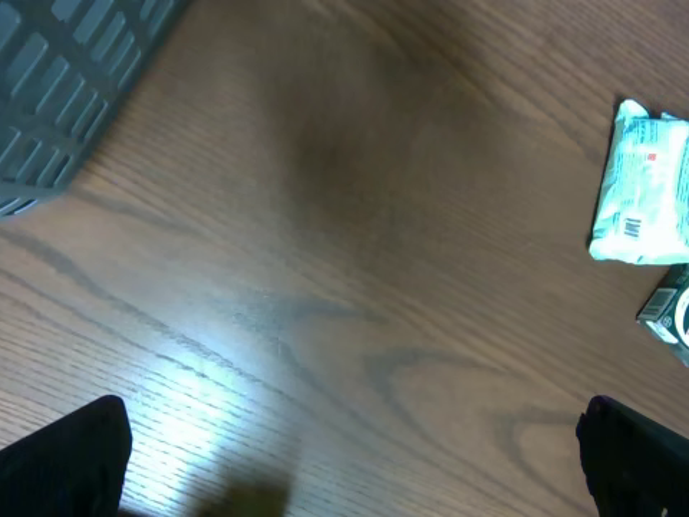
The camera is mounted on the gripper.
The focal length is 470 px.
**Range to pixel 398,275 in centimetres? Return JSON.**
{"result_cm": 34.5}

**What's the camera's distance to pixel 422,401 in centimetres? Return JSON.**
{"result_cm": 34.8}

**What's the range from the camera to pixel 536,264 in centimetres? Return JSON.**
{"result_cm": 36.0}

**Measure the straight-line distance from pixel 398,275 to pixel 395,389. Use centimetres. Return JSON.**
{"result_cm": 8.5}

